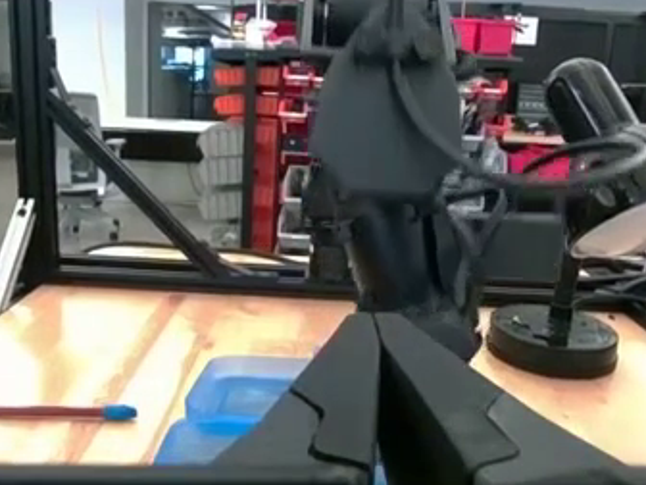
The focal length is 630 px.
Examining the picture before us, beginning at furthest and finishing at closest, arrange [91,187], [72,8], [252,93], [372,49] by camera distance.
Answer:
[72,8] → [91,187] → [252,93] → [372,49]

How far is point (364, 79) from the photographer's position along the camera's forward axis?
253mm

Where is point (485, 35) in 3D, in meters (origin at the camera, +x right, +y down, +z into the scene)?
(0.571, -0.729, 2.189)

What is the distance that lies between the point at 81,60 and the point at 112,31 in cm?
31.9

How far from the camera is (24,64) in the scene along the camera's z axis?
0.680 metres

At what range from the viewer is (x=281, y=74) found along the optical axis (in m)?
2.436

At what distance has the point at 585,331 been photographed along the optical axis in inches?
24.60

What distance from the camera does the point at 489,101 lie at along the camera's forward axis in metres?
2.229

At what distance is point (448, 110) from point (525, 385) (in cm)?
37.7

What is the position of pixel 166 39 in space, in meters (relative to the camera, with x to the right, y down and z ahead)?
(-1.211, -1.564, 4.740)

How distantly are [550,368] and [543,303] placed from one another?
0.183m

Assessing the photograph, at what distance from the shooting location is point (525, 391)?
1.810 feet

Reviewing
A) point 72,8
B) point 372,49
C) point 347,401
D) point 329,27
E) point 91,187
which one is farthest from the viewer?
point 72,8

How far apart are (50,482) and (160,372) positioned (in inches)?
21.18

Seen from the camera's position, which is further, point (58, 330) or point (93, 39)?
point (93, 39)

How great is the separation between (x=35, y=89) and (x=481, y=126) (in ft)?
5.928

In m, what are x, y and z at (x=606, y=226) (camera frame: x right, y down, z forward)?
(0.204, -0.012, 0.452)

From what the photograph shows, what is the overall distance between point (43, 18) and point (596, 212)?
603mm

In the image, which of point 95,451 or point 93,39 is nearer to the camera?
point 95,451

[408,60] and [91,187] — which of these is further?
[91,187]

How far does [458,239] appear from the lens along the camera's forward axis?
0.328m

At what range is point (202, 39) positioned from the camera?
4754mm

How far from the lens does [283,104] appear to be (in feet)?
8.046
